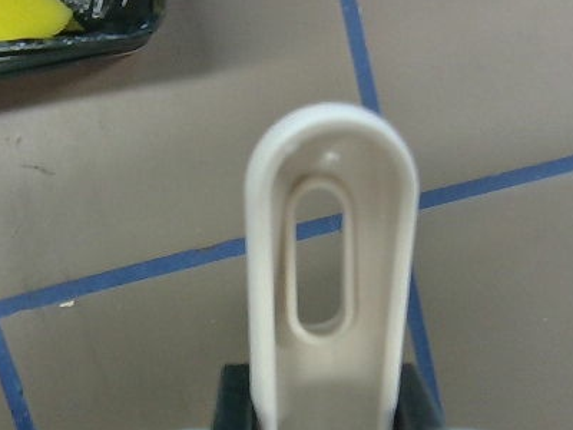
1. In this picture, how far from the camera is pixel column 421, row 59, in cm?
The camera is 38.9 centimetres from pixel column 421, row 59.
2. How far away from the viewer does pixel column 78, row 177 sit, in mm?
It's 355 millimetres away.
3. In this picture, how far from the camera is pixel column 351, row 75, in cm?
I'd say 38.3 centimetres.
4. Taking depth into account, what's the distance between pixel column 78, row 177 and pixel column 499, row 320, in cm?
It comes to 25.6 centimetres.
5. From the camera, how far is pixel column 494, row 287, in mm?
About 394 millimetres from the camera.
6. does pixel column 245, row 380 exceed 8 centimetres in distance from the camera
Yes
